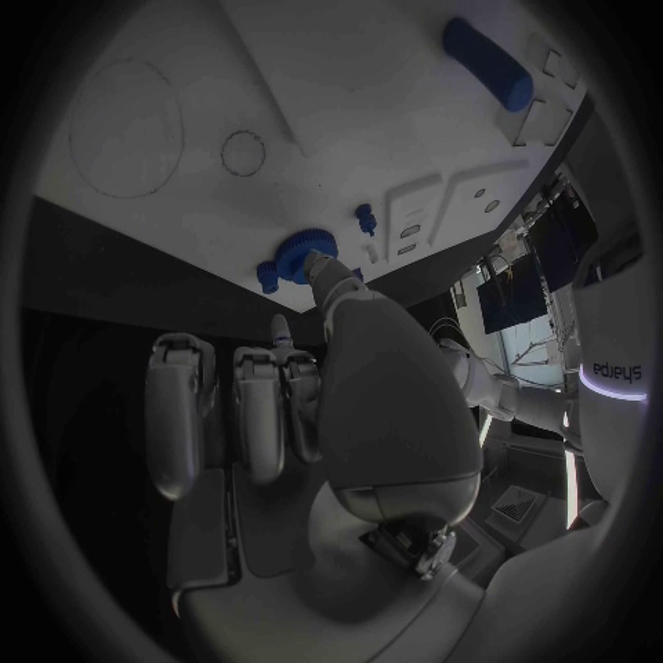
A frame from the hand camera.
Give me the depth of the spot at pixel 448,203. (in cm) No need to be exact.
About 15cm from the camera.

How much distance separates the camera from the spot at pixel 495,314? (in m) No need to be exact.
Estimated at 1.07m.

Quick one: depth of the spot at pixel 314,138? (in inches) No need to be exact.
It's about 3in away.

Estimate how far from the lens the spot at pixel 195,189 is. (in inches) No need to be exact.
Close to 3in.

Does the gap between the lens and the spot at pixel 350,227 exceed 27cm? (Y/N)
N

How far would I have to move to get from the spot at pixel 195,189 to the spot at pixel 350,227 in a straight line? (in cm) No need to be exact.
13cm or so.

